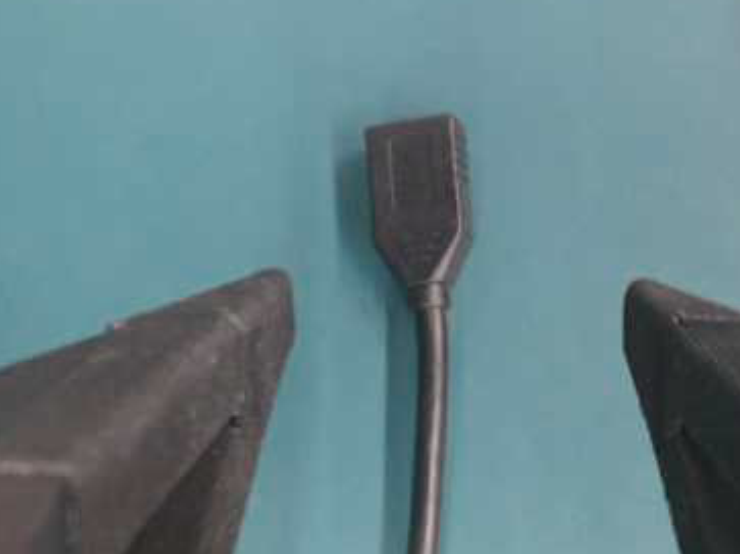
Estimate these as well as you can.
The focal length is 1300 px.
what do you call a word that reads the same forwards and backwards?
it's called a palindrome, like "level".

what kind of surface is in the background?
a plain blue-green surface

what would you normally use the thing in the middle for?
connecting electronic devices

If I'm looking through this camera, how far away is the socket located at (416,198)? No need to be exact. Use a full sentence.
In this image, the depth of the socket located at (416,198) is roughly 0.23 m.

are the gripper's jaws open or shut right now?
they're open

